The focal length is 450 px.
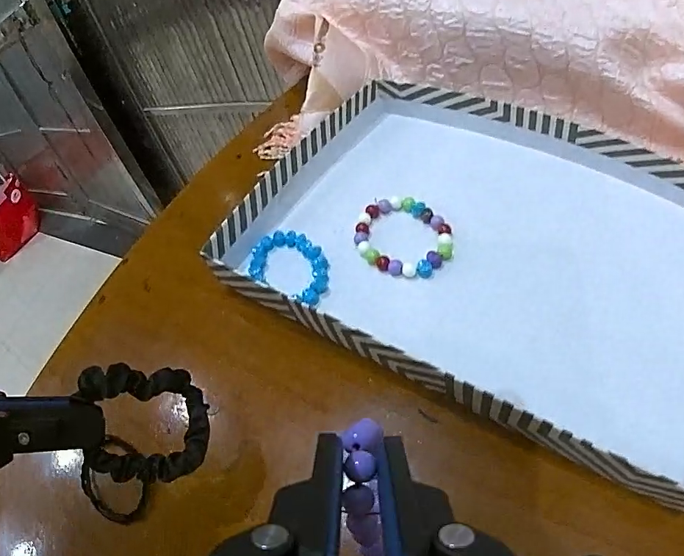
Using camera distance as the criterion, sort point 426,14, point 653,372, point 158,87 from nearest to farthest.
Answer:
point 653,372, point 426,14, point 158,87

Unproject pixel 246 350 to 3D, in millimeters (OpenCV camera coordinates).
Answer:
(-61, 45, 279)

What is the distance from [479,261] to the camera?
0.911ft

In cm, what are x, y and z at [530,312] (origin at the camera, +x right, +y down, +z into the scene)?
(11.0, 1.8, 24.8)

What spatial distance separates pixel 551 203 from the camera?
0.294 m

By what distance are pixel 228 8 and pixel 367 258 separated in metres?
0.779

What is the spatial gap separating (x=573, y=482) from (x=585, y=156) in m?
0.241

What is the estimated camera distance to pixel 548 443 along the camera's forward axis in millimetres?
189

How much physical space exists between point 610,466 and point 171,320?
0.292 m

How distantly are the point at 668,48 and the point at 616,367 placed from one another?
0.944 ft

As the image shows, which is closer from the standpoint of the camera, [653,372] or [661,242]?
[653,372]

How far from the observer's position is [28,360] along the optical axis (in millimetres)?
1502

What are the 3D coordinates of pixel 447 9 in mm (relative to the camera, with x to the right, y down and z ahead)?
(86, -229, 323)

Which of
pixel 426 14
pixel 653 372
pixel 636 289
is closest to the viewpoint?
pixel 653 372

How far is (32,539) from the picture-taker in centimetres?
21.8

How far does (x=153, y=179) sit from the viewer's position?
1.394 m

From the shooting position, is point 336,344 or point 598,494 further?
point 336,344

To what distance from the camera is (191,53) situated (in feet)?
3.057

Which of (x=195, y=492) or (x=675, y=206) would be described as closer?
(x=195, y=492)

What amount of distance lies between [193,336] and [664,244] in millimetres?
335

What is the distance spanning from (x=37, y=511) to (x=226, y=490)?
15.9cm

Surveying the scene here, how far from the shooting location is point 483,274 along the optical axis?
0.271 meters

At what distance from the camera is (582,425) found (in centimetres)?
20.1
